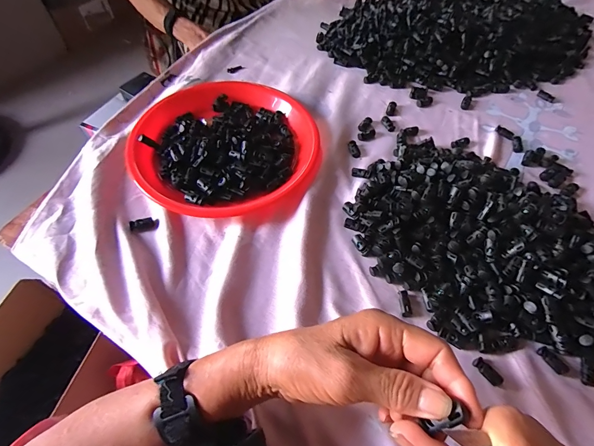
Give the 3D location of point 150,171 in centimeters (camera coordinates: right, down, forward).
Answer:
(-19.9, -6.9, 44.0)

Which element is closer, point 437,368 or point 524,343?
point 437,368

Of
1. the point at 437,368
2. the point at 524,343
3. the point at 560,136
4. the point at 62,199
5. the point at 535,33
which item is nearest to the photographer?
the point at 437,368

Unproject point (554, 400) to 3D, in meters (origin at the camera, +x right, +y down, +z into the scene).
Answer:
(0.246, 0.170, 0.305)

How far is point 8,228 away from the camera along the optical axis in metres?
0.399

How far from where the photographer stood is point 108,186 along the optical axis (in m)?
0.424

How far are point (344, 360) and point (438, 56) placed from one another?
570 millimetres

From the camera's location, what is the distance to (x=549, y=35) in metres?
0.582

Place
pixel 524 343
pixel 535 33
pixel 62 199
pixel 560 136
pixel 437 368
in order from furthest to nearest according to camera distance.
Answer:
pixel 535 33
pixel 560 136
pixel 62 199
pixel 524 343
pixel 437 368

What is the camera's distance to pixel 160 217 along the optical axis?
1.338 ft

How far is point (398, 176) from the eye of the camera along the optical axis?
41.1cm

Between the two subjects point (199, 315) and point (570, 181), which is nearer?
point (199, 315)

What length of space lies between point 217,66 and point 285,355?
1.740 ft

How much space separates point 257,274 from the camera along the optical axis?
1.218ft

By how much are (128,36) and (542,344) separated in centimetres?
176.2

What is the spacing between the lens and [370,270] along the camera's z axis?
377 millimetres

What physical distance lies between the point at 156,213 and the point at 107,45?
1.410 m

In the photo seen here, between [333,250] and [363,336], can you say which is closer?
[363,336]

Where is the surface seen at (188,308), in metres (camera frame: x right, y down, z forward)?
(-0.118, 0.093, 0.350)

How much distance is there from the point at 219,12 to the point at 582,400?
37.01 inches

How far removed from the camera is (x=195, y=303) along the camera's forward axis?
355 millimetres

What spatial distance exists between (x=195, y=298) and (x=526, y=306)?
349mm

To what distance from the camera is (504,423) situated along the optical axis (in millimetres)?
172
